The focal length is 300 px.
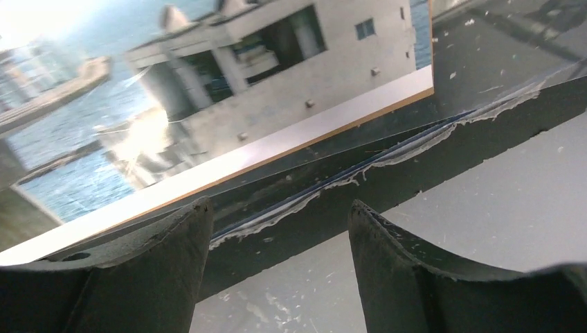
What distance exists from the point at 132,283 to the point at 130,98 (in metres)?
0.10

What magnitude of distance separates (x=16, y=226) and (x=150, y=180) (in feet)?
0.26

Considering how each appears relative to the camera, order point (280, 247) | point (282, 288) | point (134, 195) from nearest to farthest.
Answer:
1. point (134, 195)
2. point (280, 247)
3. point (282, 288)

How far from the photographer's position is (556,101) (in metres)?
0.22

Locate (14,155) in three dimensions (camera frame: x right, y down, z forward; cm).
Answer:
(-13.8, -0.6, 14.6)

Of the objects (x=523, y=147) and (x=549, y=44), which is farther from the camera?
(x=523, y=147)

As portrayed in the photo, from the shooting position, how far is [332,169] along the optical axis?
0.20m

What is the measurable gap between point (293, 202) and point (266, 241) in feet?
0.13

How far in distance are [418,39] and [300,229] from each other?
5.80 inches

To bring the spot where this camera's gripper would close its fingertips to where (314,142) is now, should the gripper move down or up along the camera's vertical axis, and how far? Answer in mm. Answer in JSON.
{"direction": "up", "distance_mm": 33}

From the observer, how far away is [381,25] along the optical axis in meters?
0.15

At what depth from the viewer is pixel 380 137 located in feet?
0.65

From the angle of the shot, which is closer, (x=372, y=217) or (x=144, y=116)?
(x=372, y=217)

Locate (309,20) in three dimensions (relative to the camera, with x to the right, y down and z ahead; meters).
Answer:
(0.008, -0.071, 0.144)

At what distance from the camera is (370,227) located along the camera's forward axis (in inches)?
4.17

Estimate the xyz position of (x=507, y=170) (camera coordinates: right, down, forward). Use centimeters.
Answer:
(18.2, 0.2, 25.0)

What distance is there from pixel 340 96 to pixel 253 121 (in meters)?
0.05

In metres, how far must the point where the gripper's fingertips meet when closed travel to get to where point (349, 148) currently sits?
0.07

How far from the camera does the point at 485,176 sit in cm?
24.8

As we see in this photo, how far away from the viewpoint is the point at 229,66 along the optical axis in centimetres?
14.7

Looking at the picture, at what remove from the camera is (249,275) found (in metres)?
0.24

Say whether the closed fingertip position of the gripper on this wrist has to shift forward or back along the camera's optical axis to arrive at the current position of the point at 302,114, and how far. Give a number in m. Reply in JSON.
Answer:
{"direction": "forward", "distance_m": 0.023}

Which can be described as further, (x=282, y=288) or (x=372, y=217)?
(x=282, y=288)

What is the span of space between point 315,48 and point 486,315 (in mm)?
136

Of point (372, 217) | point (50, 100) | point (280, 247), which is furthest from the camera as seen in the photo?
point (280, 247)

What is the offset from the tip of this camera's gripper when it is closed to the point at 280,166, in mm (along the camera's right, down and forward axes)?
(-2, -18, 42)

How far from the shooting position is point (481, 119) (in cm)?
20.9
